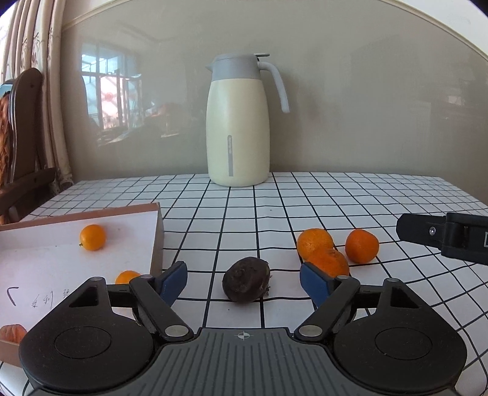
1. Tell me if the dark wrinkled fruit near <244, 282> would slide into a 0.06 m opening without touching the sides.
yes
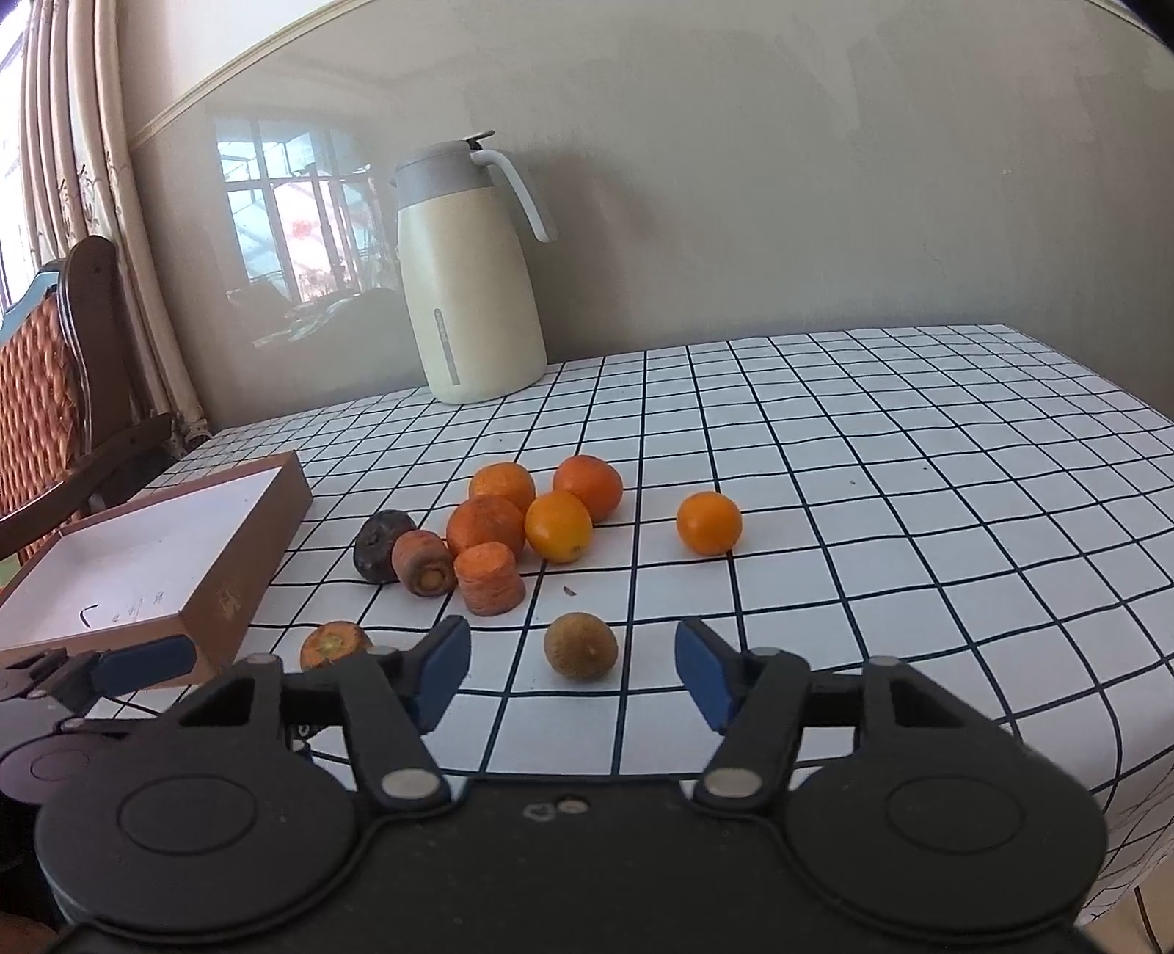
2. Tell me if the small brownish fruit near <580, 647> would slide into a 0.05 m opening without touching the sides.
yes
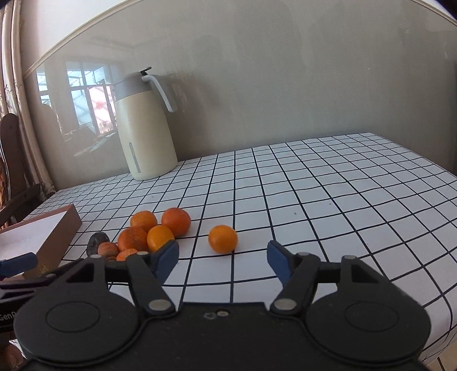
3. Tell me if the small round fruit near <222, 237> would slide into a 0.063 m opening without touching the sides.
yes
